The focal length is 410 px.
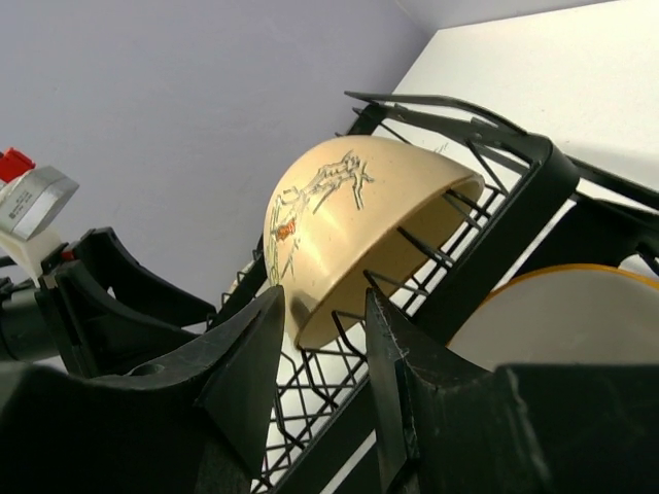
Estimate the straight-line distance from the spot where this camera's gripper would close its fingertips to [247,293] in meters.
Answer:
0.213

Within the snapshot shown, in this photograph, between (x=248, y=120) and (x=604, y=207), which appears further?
(x=248, y=120)

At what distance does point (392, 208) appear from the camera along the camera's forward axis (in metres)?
0.142

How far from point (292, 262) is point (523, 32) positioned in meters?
0.413

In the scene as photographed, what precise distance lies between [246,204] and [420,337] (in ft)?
2.166

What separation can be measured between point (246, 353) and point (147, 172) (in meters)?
0.655

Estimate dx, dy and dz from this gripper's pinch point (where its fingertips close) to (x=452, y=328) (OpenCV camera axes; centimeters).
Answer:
(4.9, 1.3, 0.5)

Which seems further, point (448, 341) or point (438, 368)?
point (448, 341)

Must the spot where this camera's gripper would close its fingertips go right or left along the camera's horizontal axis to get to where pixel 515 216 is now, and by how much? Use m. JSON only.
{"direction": "right", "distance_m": 0.069}

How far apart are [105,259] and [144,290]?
0.136ft

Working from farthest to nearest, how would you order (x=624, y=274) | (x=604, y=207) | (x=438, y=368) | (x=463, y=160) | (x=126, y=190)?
(x=126, y=190), (x=463, y=160), (x=604, y=207), (x=624, y=274), (x=438, y=368)

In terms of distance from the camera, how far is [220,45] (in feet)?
2.023

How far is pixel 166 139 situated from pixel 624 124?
611mm

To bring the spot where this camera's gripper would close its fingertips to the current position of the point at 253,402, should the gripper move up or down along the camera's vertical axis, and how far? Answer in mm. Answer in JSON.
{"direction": "down", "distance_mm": 21}

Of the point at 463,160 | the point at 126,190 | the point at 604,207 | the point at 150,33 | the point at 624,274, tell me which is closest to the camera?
the point at 624,274

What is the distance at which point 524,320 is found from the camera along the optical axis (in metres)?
0.189

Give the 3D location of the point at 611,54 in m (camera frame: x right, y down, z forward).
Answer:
(0.211, -0.148, 0.309)

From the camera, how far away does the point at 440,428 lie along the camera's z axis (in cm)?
5.0

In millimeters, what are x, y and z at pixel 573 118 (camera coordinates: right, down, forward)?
(181, -97, 308)

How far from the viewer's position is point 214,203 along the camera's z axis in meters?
0.708

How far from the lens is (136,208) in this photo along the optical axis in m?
0.680

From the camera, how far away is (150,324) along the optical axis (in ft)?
0.955

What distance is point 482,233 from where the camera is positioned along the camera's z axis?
0.478 ft

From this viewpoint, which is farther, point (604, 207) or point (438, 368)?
point (604, 207)

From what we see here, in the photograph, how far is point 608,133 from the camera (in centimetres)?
27.4

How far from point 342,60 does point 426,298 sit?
24.05 inches

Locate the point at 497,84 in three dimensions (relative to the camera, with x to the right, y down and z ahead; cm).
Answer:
(16.5, -16.6, 41.6)
